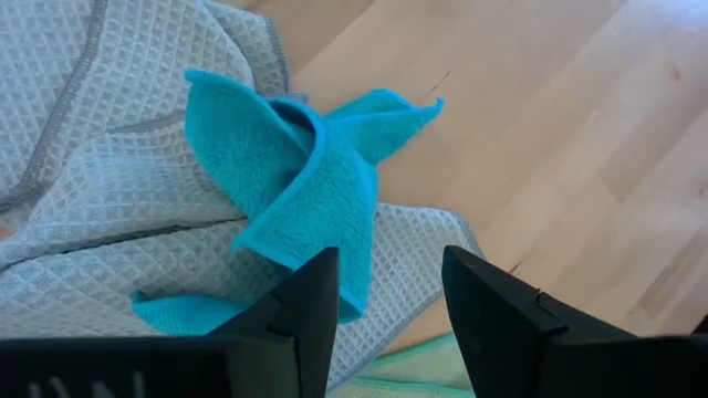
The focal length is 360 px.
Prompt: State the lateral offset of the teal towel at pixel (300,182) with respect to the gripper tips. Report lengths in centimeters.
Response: Left by 3.5 cm

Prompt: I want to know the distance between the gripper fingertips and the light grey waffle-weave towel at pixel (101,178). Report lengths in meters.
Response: Roughly 0.167 m

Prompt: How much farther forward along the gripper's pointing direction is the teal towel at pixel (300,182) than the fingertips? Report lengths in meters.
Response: Roughly 0.052 m

